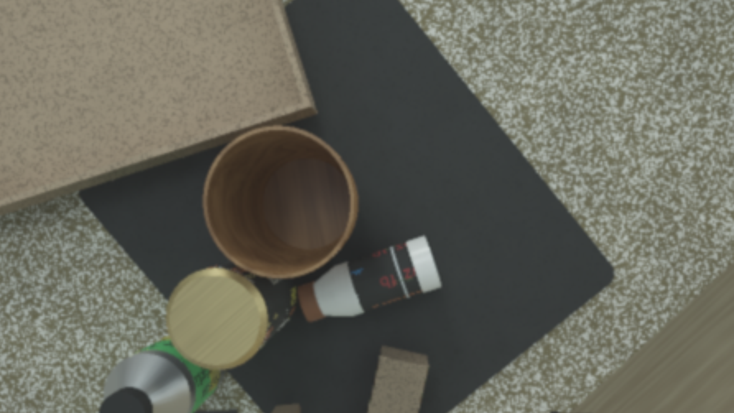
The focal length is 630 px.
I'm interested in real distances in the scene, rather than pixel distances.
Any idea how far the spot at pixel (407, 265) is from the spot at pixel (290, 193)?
12 cm.
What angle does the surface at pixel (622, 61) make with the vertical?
90°.
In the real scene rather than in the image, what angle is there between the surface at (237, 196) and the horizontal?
86°.
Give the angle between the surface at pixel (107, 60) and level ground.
0°.
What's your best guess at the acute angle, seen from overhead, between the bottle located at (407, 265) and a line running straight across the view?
19°.
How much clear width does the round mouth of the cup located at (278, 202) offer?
9 cm.
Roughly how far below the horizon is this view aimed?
87°.
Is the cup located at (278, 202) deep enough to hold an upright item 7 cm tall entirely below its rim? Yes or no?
Yes.
